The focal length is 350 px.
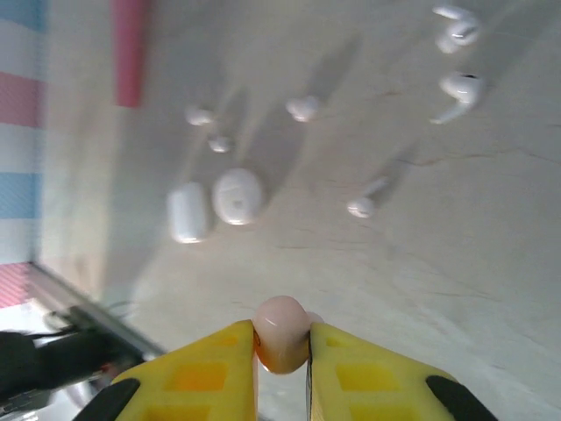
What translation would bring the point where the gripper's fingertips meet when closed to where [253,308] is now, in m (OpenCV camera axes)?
(-0.022, 0.052, 0.217)

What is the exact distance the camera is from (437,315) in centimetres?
21.5

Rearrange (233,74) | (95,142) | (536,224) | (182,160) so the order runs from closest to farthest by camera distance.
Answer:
1. (536,224)
2. (233,74)
3. (182,160)
4. (95,142)

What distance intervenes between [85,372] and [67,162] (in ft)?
1.026

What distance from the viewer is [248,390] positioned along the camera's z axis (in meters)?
0.064

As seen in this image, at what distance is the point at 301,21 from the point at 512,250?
22.0cm

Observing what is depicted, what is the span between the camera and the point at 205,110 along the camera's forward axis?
13.20 inches

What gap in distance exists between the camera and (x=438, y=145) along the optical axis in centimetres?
21.2

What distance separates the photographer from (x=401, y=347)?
23.0 cm

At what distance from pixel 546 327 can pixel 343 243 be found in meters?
0.125

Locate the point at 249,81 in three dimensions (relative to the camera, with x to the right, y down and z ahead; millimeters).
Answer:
(-24, -116, 305)

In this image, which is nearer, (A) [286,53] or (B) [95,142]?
(A) [286,53]

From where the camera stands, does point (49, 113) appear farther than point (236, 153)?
Yes

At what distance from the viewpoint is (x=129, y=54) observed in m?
0.397

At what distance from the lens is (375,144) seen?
237 mm

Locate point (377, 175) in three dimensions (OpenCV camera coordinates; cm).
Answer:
(6.9, -2.5, 23.7)

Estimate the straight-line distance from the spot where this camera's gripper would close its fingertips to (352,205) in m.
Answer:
0.159

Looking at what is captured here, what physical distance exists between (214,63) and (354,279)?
23.9 cm

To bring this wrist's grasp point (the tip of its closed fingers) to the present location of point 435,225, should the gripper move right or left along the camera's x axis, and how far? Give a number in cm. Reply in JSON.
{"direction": "right", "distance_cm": 9.8}

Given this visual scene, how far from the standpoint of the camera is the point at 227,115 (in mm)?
323

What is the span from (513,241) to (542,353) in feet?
0.201

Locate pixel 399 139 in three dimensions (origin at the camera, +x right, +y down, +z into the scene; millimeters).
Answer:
(81, -47, 227)

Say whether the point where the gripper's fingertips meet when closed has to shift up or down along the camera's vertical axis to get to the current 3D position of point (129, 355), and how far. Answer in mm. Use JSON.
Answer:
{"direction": "down", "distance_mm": 148}

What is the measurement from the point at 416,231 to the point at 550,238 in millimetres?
68

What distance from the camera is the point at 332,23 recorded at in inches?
10.00

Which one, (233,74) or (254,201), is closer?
(254,201)

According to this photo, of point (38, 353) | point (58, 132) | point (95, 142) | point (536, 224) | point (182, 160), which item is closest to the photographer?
point (536, 224)
